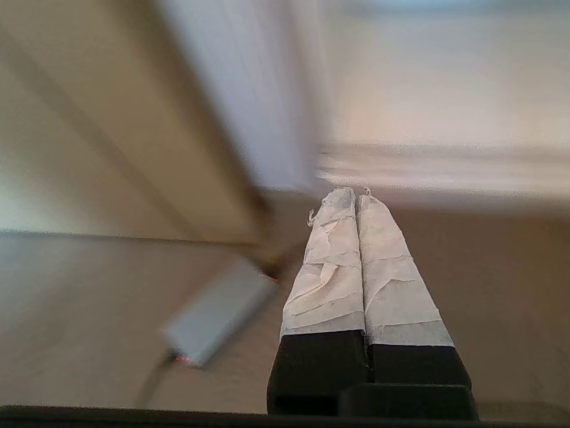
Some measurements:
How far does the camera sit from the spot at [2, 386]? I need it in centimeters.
84.6 cm
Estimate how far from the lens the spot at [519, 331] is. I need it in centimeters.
66.3 cm
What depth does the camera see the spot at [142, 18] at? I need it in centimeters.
45.0 cm
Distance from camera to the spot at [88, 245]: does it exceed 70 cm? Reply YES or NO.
YES
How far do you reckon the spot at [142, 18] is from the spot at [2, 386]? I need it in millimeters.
826 mm
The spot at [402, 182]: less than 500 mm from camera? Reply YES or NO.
NO
